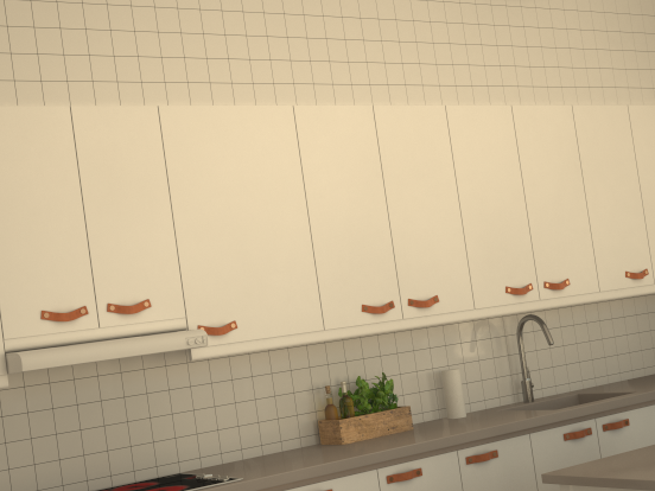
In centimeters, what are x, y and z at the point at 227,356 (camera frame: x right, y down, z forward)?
(-41, 46, 431)

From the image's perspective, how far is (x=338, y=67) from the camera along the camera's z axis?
4.43m

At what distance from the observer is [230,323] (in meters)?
3.96

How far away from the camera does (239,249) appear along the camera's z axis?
403cm

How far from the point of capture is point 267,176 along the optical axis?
13.6 ft

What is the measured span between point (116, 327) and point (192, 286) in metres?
0.34

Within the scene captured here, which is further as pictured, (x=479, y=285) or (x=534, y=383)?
(x=534, y=383)

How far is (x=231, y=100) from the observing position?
4.12 metres

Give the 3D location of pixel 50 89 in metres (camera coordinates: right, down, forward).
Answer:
(-0.98, -0.55, 3.71)

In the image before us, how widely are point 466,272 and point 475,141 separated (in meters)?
0.60

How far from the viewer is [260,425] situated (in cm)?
435

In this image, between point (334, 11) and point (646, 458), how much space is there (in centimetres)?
221

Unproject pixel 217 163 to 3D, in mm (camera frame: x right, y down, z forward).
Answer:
(-421, -315, 4032)

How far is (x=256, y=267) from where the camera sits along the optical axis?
160 inches

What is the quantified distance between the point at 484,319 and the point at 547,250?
46 centimetres

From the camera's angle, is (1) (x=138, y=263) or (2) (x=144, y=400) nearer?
(1) (x=138, y=263)

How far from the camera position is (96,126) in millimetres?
3775

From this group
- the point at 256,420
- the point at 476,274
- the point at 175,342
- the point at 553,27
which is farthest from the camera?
the point at 553,27

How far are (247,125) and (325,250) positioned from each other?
592 millimetres

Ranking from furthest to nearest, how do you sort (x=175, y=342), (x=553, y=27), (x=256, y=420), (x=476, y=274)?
(x=553, y=27) > (x=476, y=274) > (x=256, y=420) > (x=175, y=342)

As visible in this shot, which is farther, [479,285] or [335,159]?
[479,285]

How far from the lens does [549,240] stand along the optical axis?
16.3 ft

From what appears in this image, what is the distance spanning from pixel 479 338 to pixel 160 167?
6.38 ft
